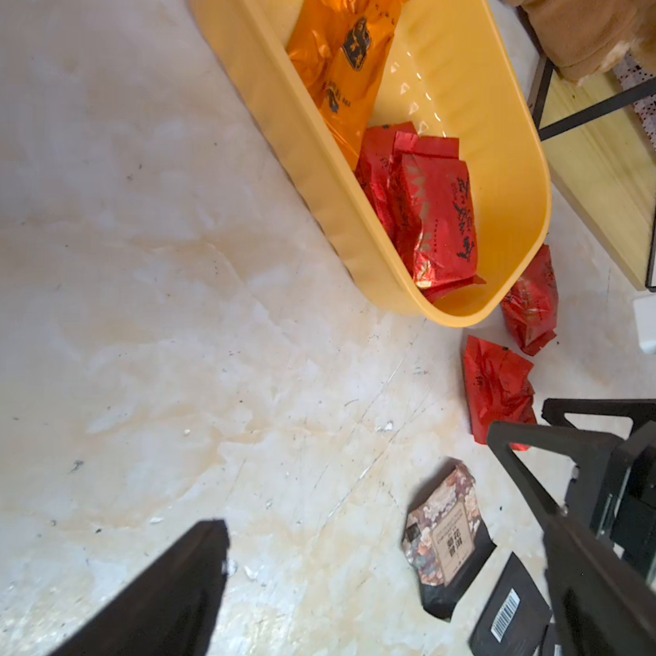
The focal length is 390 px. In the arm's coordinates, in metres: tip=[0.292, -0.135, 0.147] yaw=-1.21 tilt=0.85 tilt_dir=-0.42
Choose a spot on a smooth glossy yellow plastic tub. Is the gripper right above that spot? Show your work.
Smooth glossy yellow plastic tub: pixel (449, 83)
Going straight down, the gripper lands at: (219, 443)
Offset right in the picture ≈ 0.145 m
Offset up in the picture ≈ 0.228 m
Picture right, in the arm's axes = (cos(yaw), sin(yaw)) = (cos(-1.21), sin(-1.21)) = (0.353, -0.936)
Picture up, in the arm's axes = (-sin(yaw), cos(yaw)) = (0.936, 0.353)
Move = offset right · picture right + offset up · picture up = 0.145 · (0.353, -0.936) + 0.228 · (0.936, 0.353) = (0.265, -0.055) m
Goal = tip + move = (0.292, -0.135) + (0.265, -0.055) = (0.557, -0.190) m
Length of the move = √(0.265² + (-0.055)²) = 0.271 m
Lined up (within 0.02 m)? 0.271 ≥ 0.02, so no
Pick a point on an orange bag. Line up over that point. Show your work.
Orange bag: pixel (341, 37)
Going straight down, the gripper lands at: (219, 443)
Offset right in the picture ≈ 0.057 m
Offset up in the picture ≈ 0.223 m
Picture right, in the arm's axes = (cos(yaw), sin(yaw)) = (cos(-1.21), sin(-1.21)) = (0.353, -0.936)
Picture up, in the arm's axes = (-sin(yaw), cos(yaw)) = (0.936, 0.353)
Move = offset right · picture right + offset up · picture up = 0.057 · (0.353, -0.936) + 0.223 · (0.936, 0.353) = (0.229, 0.025) m
Goal = tip + move = (0.292, -0.135) + (0.229, 0.025) = (0.521, -0.110) m
Length of the move = √(0.229² + 0.025²) = 0.230 m
Lined up already (within 0.02 m)? 0.230 ≥ 0.02, so no
